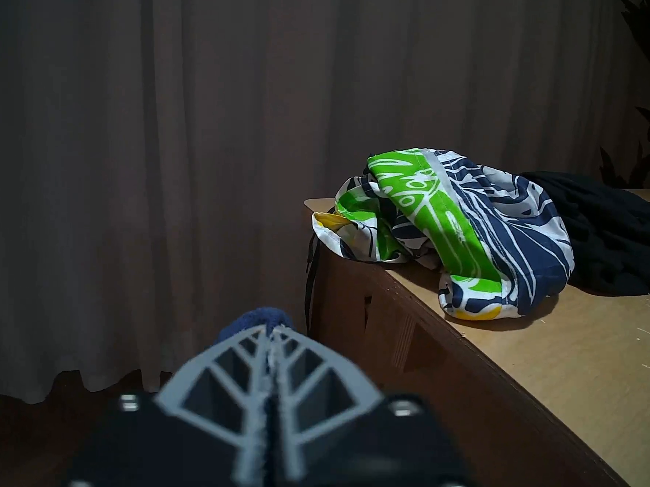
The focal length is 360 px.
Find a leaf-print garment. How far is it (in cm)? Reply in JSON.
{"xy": [431, 207], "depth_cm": 24.4}
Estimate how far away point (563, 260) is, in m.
0.222
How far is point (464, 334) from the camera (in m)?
0.208
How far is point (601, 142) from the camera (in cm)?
131.5
